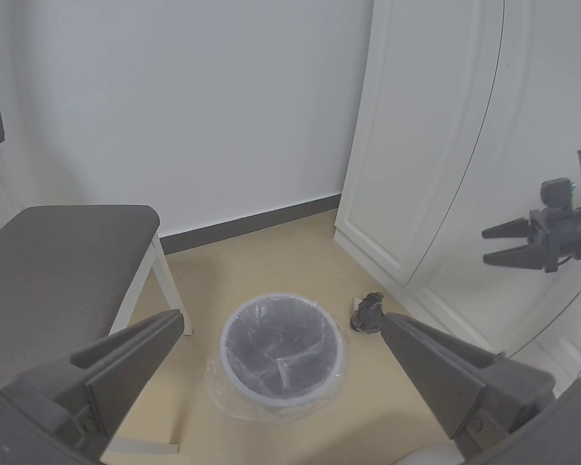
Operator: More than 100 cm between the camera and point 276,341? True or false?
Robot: False
